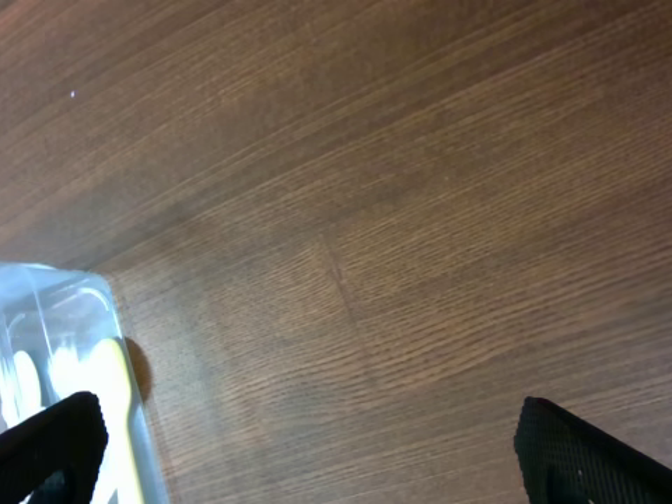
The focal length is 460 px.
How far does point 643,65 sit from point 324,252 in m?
0.192

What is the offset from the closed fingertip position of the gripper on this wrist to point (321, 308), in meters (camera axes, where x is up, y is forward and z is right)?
(0.001, 0.174, -0.003)

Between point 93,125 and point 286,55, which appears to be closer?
point 286,55

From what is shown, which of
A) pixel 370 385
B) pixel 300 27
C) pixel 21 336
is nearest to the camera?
pixel 370 385

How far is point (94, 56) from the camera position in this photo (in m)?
0.325

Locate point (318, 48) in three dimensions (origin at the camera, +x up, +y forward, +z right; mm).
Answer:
(127, 282, -11)

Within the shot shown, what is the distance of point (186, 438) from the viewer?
284 mm

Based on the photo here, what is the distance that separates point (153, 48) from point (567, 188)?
0.282 m

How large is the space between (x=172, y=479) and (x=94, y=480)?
22.5 centimetres

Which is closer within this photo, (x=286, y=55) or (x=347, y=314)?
(x=347, y=314)

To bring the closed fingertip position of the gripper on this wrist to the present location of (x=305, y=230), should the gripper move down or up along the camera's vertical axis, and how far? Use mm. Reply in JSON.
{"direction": "up", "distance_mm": 48}

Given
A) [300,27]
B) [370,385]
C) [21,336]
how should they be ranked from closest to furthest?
1. [370,385]
2. [300,27]
3. [21,336]

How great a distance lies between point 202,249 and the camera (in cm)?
29.1

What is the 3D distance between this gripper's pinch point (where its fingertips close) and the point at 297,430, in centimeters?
18.7

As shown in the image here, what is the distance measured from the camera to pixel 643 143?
0.235 m

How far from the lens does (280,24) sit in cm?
28.9

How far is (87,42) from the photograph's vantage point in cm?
32.7

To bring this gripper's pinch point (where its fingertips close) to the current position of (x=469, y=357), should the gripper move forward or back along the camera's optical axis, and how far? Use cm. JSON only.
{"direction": "forward", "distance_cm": 15.3}

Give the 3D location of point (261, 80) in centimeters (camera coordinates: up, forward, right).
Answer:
(11.1, 29.0, -4.9)

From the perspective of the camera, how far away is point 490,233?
0.250m

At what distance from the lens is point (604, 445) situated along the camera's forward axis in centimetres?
7.3

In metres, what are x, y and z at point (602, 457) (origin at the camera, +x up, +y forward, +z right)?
(-0.031, 0.071, 0.040)

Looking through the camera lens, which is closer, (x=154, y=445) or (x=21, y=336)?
(x=154, y=445)

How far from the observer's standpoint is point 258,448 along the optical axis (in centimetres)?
27.2

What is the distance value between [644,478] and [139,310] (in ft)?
0.962

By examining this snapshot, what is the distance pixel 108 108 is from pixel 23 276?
133 mm

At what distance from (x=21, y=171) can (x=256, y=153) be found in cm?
19.8
